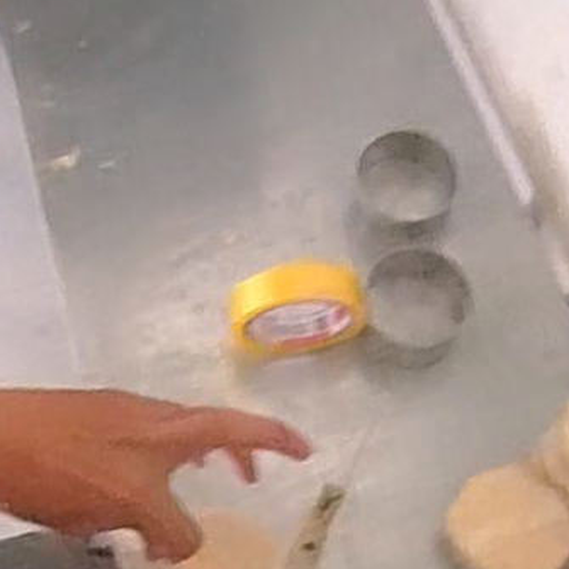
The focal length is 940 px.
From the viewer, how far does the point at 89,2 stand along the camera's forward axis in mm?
861

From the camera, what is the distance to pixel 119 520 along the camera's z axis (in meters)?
0.487

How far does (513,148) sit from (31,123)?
0.414 metres

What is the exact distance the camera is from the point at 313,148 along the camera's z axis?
2.660 feet

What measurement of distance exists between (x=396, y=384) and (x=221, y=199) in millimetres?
216

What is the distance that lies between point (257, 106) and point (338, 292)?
25.8cm

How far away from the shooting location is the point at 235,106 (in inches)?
32.96

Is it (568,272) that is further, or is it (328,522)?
(568,272)

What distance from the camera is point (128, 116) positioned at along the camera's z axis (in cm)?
82.4

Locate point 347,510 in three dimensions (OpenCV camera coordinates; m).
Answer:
(0.045, 0.162, 0.679)

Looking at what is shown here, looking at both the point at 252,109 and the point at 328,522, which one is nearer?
the point at 328,522

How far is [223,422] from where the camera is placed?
0.486m

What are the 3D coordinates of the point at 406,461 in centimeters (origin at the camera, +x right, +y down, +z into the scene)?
(8.9, 12.9, 69.0)

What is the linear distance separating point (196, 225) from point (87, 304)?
111 millimetres

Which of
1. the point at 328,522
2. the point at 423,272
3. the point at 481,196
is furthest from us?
the point at 481,196

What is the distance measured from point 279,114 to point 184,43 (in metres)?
0.115

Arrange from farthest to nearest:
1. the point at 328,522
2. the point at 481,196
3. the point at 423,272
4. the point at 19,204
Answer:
the point at 19,204
the point at 481,196
the point at 423,272
the point at 328,522

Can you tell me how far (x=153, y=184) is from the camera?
792 millimetres

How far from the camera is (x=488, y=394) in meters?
0.698

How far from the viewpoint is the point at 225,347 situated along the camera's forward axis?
72.9cm

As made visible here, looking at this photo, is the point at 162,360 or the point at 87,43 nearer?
the point at 162,360

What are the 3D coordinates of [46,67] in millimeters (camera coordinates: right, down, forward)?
(-208, -190, 831)

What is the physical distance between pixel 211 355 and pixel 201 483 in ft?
0.335
